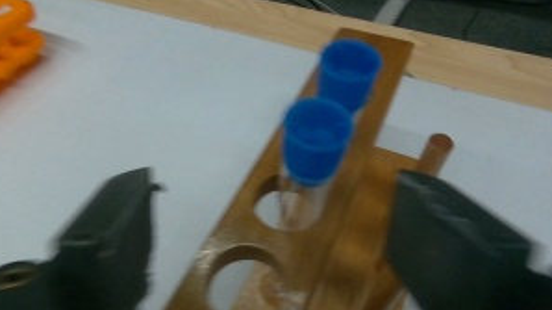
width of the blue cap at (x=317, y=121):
0.014 m
